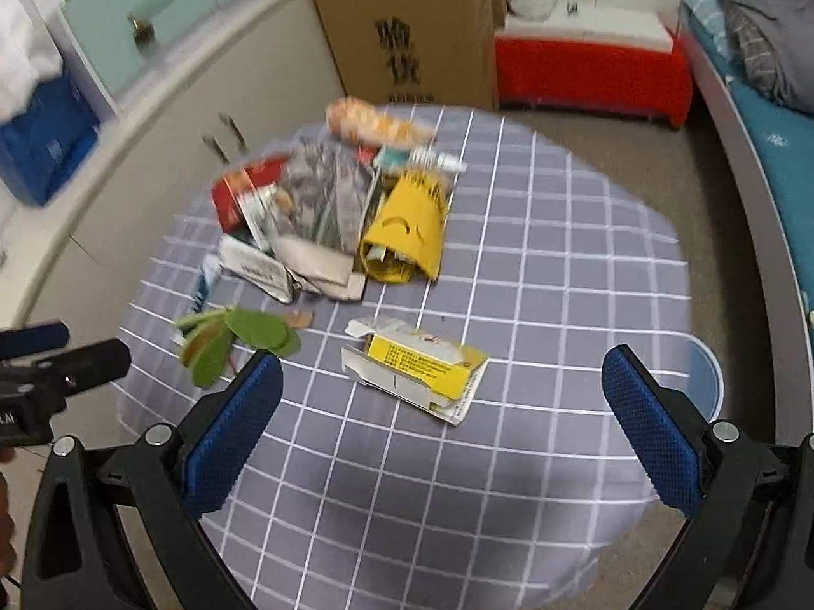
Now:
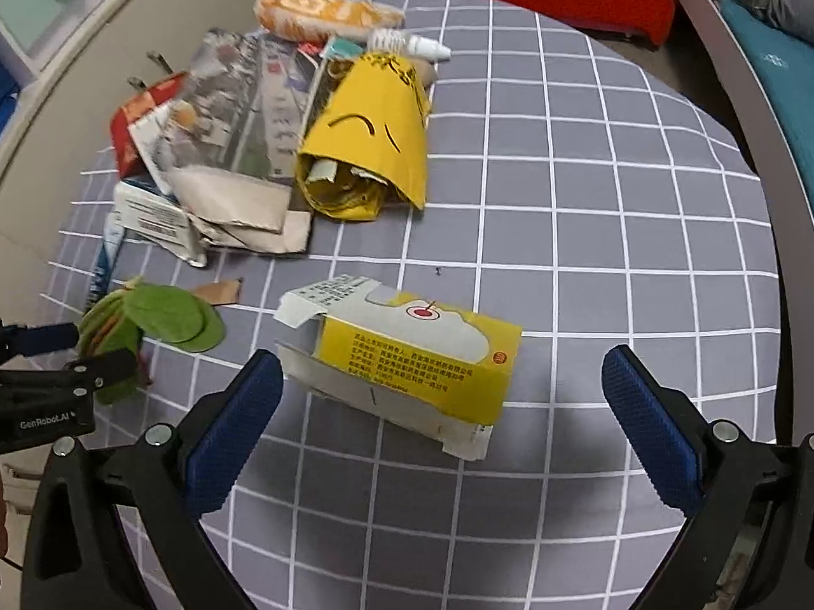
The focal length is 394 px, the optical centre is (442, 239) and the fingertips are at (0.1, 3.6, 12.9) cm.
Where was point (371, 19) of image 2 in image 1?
[412, 137]
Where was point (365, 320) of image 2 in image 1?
[395, 339]
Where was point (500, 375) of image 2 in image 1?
[464, 372]
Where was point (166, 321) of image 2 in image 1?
[260, 335]
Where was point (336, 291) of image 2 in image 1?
[379, 324]
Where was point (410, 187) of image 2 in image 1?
[429, 267]
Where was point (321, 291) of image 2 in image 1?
[370, 322]
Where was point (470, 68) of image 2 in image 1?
[480, 178]
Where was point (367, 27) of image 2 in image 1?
[409, 144]
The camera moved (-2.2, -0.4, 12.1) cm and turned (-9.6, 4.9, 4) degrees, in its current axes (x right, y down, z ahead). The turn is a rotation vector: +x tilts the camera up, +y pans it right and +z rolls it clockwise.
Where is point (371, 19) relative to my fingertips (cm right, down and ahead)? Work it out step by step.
In image 1: (412, 137)
Lens distortion: too large to triangulate
Depth ≈ 27.1 cm
Right of the camera ≈ -5.6 cm
Down from the camera ≈ -17.4 cm
From the fingertips = (right, down, depth) − fingertips = (-5.6, -17.4, 27.1) − (0.1, 3.6, 12.9) = (-5.7, -21.0, 14.2) cm
Would closing now pinch that exact spot? no
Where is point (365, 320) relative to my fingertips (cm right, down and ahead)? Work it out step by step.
In image 1: (395, 339)
Lens distortion: small
Without the rotation = (395, 339) rotated by (9.6, -4.9, -4) degrees = (367, 276)
Shift in y = 276 − 320 = -44 px
Pixels from centre = 276 − 239 = 37 px
Depth = (focal length × move down − pixels from centre × move ahead) ÷ shift = (394 × (-0.4) − 37 × 12.1) ÷ (-44) = (-157.6 − 447.7) ÷ (-44) = -605.3 ÷ (-44) = 13.8 cm
Right of the camera = (x − centre x) × depth ÷ focal length = (365 − 442) × 13.8 ÷ 394 = -2.7 cm
Down from the camera = (y − centre y) × depth ÷ focal length = (320 − 239) × 13.8 ÷ 394 = 2.8 cm
From the fingertips = (right, down, depth) − fingertips = (-2.7, 2.8, 13.8) − (0.1, 3.6, 12.9) = (-2.8, -0.8, 0.9) cm
Would closing now pinch that exact spot? maybe
